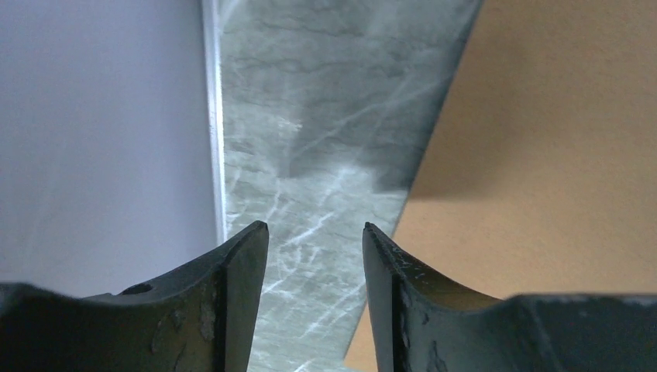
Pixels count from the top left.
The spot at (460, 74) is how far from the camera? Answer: 5.1 in
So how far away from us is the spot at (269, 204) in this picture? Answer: 7.2 in
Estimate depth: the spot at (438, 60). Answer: 5.0 in
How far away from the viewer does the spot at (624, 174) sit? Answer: 5.4 in
